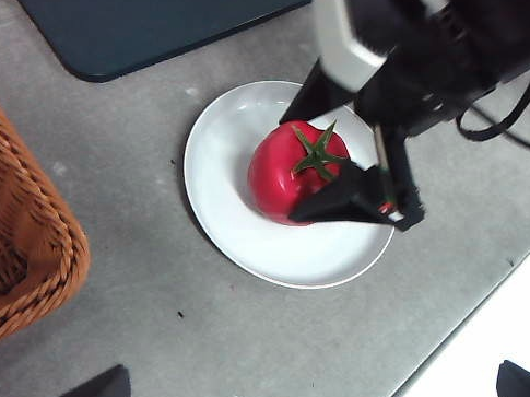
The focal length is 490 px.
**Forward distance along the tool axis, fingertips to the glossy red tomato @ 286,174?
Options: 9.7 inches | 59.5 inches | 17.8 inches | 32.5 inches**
9.7 inches

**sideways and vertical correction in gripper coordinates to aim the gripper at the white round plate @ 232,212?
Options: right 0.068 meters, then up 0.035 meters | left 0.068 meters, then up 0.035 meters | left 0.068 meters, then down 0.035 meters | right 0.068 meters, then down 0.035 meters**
left 0.068 meters, then down 0.035 meters

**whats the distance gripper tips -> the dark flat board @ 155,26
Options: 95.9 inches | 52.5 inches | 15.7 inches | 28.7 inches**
15.7 inches

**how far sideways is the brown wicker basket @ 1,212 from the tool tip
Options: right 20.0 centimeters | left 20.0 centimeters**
left 20.0 centimeters

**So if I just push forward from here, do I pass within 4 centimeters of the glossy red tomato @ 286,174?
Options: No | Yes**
Yes

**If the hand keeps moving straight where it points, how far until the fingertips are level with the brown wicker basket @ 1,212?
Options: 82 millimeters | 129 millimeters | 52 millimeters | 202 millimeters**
202 millimeters

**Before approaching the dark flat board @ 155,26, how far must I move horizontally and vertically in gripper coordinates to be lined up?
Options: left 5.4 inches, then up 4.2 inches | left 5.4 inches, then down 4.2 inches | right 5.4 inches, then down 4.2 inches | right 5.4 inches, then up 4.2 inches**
left 5.4 inches, then up 4.2 inches

